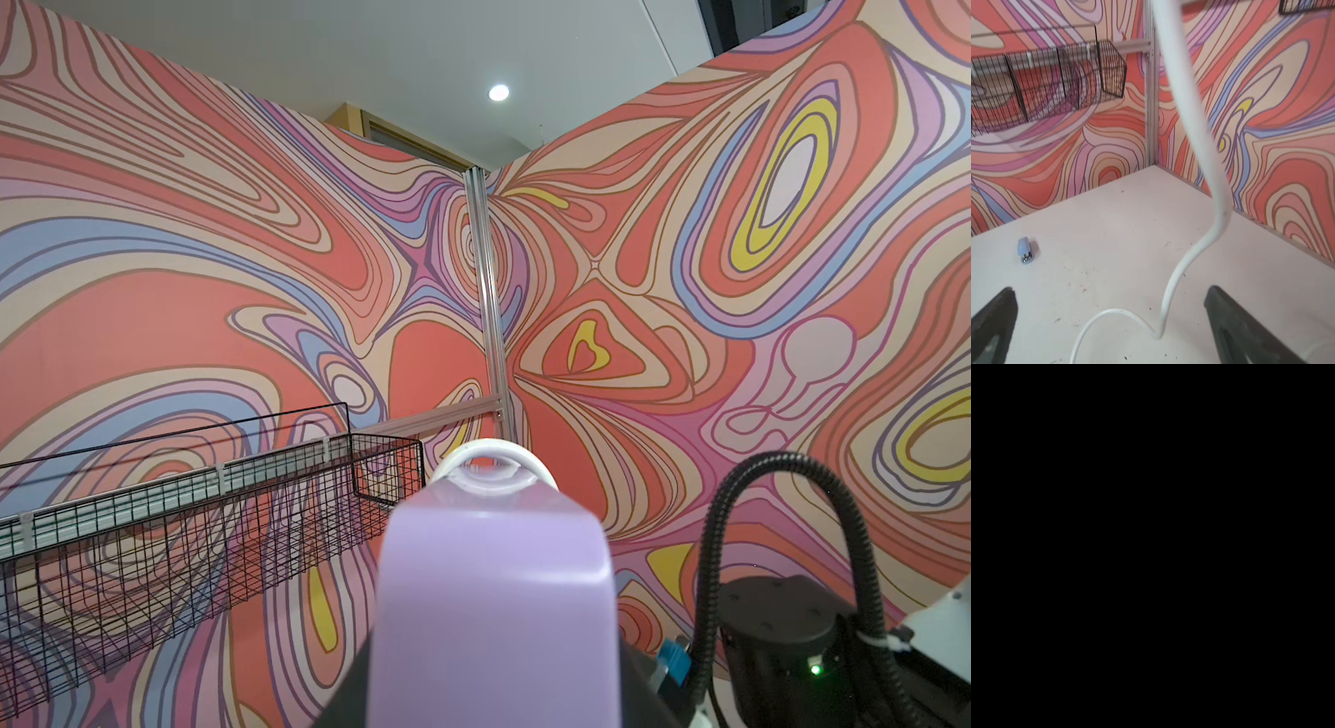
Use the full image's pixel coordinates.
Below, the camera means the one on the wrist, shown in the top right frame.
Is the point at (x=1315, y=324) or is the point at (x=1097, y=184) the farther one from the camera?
the point at (x=1097, y=184)
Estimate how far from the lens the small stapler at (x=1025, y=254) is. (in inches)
15.7 inches
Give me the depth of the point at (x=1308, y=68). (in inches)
17.2 inches
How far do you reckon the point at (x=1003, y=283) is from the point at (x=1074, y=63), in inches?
20.4 inches
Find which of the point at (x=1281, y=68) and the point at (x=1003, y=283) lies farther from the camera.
the point at (x=1281, y=68)
